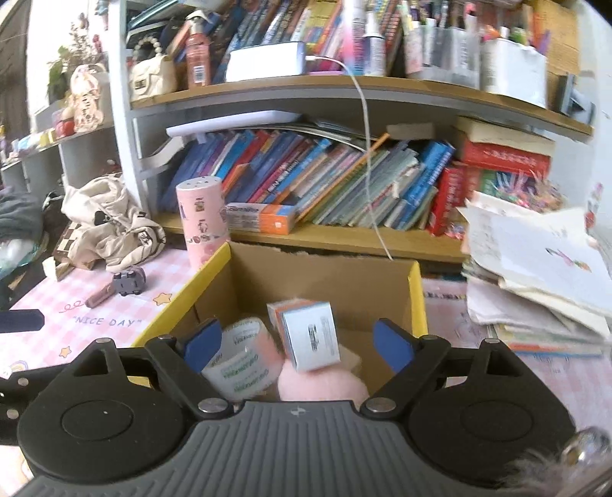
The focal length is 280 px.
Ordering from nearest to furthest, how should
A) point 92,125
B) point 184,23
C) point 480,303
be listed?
point 480,303 < point 184,23 < point 92,125

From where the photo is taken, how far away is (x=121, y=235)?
1.770 feet

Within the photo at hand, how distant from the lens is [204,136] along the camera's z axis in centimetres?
53.0

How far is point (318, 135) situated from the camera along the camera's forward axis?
49.2 centimetres

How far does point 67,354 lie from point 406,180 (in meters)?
0.656

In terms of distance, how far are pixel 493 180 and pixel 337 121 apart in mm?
346

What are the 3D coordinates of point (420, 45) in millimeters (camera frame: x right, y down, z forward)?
(181, -303, 302)

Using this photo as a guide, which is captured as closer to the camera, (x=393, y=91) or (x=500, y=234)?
(x=500, y=234)

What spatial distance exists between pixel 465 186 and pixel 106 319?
0.698 m

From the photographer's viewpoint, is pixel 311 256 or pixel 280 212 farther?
pixel 280 212

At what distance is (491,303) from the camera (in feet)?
1.017

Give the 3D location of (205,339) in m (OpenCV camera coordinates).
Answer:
(-0.039, 0.036, 0.115)

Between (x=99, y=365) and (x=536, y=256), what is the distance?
46.2 cm

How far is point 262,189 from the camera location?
0.573 m

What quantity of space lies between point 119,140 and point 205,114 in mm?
299

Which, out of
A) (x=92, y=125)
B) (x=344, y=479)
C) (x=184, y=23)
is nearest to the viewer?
(x=344, y=479)

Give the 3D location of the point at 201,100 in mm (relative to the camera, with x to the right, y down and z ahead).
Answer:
(-208, -339, 538)

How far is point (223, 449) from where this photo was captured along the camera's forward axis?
0.041 meters

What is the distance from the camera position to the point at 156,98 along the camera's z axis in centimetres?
45.4

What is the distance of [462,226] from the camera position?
1.667 ft

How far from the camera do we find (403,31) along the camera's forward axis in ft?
1.180

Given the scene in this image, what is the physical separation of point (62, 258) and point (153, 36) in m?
0.536

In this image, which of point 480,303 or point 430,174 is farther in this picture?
point 430,174
